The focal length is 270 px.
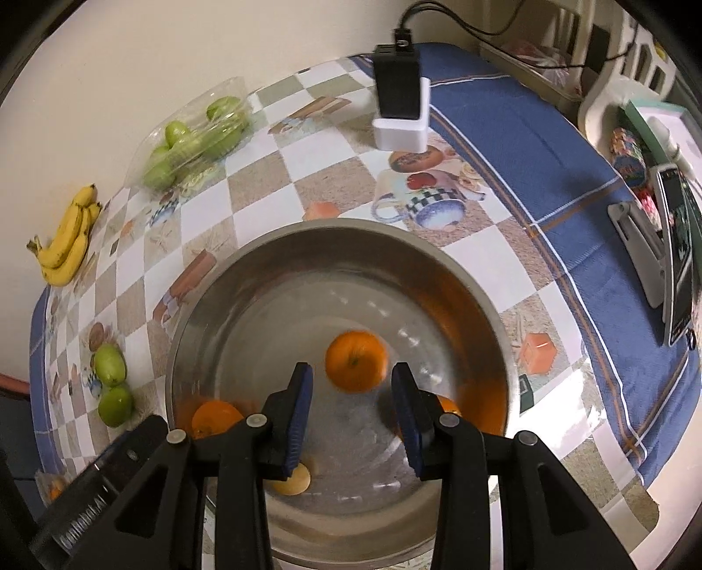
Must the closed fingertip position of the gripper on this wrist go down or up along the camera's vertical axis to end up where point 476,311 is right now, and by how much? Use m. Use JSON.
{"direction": "up", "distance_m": 0.031}

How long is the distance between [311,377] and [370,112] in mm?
281

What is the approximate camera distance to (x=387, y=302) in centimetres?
18.2

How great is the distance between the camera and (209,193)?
10.10 inches

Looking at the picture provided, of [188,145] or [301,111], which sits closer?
[188,145]

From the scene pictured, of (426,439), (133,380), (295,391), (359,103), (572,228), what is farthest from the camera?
(359,103)

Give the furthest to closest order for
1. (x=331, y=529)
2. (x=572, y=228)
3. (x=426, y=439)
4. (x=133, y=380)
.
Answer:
(x=133, y=380) > (x=572, y=228) > (x=331, y=529) > (x=426, y=439)

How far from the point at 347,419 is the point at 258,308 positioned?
0.105m

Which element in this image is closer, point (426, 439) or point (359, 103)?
point (426, 439)

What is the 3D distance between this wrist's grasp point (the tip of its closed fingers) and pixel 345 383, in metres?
0.023

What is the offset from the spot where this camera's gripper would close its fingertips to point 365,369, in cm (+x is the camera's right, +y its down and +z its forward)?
(0.8, 0.2, 1.7)

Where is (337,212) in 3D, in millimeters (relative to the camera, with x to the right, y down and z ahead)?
(-10, -73, 214)

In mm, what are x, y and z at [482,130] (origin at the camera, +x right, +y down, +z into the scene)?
(140, -181, 216)

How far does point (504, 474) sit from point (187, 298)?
0.264m

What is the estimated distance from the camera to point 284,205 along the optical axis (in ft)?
0.746

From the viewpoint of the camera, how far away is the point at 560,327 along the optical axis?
153 mm

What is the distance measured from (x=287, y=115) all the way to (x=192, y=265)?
217 millimetres

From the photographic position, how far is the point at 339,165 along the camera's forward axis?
23.0 cm

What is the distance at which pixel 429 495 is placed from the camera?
0.138 meters

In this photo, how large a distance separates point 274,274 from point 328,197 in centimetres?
8.4

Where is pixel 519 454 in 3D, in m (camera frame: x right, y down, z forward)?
(0.050, 0.044, 0.058)

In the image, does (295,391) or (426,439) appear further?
(295,391)

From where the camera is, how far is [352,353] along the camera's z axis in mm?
149

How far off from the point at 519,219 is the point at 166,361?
33.8 centimetres

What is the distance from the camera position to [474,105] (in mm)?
230

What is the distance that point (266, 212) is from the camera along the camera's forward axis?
0.229m

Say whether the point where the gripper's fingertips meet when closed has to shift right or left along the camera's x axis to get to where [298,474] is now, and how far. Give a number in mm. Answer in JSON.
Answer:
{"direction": "left", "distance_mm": 34}
